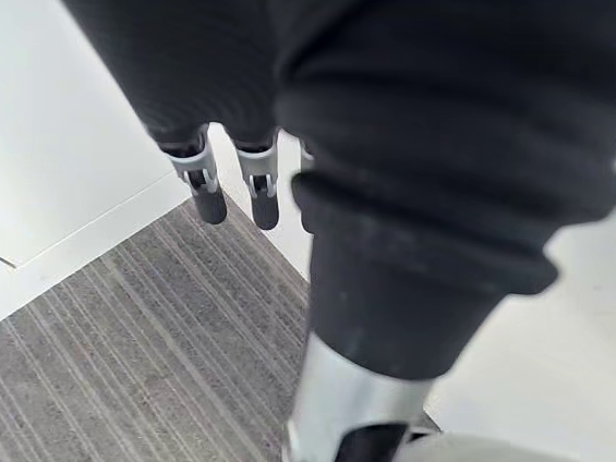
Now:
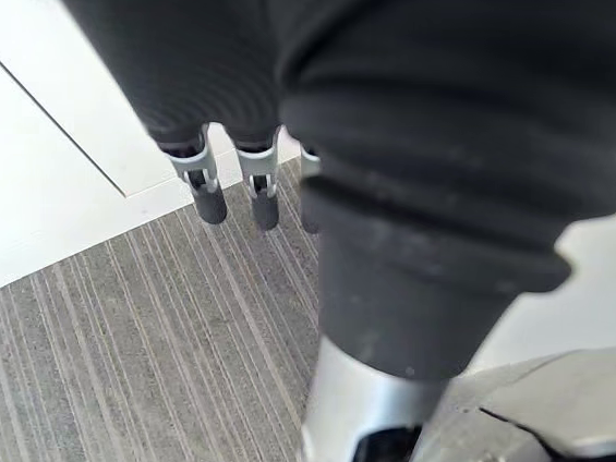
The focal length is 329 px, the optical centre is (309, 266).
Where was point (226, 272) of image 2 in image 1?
[153, 323]
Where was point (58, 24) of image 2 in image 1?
out of view
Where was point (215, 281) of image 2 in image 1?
[143, 336]
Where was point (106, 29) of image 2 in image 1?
on the gripper
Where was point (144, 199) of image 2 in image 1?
[39, 264]
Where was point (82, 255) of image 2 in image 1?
out of view
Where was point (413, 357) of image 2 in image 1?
on the gripper
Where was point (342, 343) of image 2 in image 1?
on the gripper
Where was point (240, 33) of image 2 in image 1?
on the gripper
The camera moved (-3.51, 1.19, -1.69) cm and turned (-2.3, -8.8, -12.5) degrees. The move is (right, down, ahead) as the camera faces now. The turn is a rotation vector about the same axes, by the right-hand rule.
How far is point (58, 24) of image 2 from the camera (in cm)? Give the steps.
In image 1: out of view, so can't triangulate
Estimated depth ~ 34.6 cm
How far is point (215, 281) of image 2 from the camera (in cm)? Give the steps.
In image 1: (143, 336)
Lens distortion: small
Without the rotation = (143, 336) rotated by (2.3, 8.8, 12.5) degrees = (194, 289)
Shift in x = 194 - 215 = -21 px
Pixels from centre = 194 - 309 = -115 px
Depth = (focal length * move right - pixels from centre * move ahead) / shift = (329 * (-3.51) - (-115) * (-1.69)) / (-21) = (-1154.79 - 194.35) / (-21) = -1349.14 / (-21) = 64.2 cm
